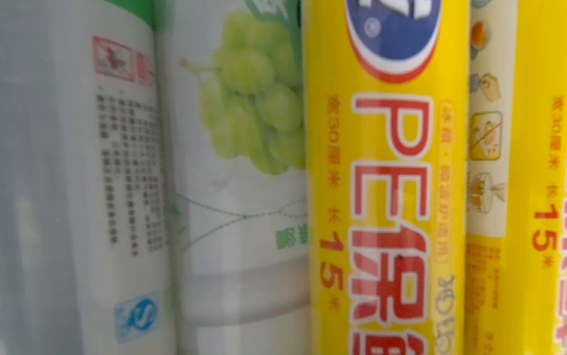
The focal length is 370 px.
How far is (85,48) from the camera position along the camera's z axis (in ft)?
0.320

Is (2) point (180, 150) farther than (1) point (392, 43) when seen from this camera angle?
Yes

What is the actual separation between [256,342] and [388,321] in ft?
0.133

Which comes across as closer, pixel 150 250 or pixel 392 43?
pixel 392 43

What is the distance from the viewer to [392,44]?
79 mm

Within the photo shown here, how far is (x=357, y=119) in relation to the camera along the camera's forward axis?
0.081 m

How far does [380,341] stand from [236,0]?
0.271 feet

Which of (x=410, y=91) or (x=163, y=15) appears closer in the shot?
(x=410, y=91)

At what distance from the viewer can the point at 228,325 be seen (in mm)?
103

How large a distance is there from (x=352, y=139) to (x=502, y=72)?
50 millimetres

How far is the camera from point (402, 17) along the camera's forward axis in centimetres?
7.9

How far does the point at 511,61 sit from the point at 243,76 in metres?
0.070

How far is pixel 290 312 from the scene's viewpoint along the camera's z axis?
102 mm

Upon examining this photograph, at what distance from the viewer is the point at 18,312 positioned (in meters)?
0.095

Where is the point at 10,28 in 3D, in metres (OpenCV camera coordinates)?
(-0.053, -0.027, 0.097)

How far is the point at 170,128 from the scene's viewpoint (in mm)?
105

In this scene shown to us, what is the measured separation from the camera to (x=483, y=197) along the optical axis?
96 millimetres

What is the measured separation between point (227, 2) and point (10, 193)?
0.061 m

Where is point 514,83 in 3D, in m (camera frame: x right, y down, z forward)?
(0.062, -0.024, 0.093)

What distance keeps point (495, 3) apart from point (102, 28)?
94mm

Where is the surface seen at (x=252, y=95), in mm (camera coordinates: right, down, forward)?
(-6, -19, 101)
